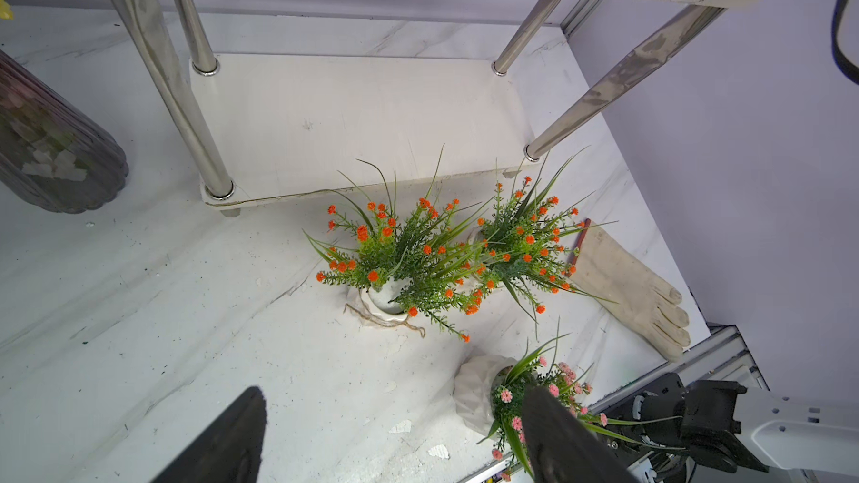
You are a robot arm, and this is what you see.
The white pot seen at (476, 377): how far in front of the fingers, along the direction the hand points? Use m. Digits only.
0.209
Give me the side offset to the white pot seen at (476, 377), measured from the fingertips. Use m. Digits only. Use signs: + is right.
0.093
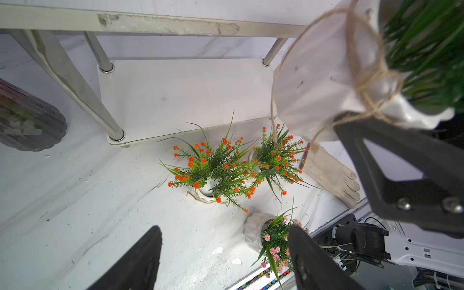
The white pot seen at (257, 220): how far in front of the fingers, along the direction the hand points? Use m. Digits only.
0.218
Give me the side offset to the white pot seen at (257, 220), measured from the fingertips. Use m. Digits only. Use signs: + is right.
0.071
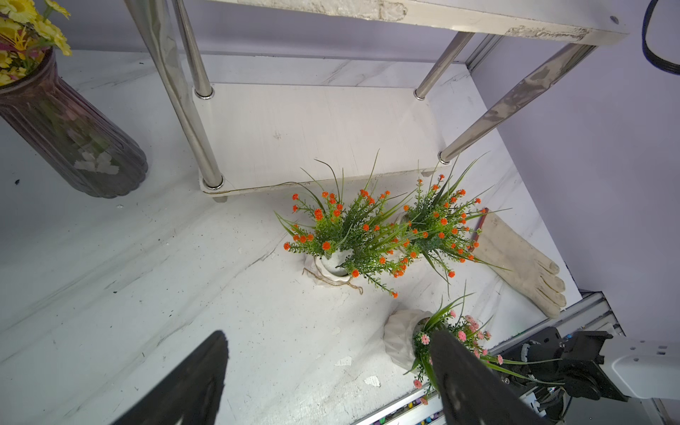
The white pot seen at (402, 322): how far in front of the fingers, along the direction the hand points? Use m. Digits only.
0.208
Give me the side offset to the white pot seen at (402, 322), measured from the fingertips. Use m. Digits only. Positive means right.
0.111
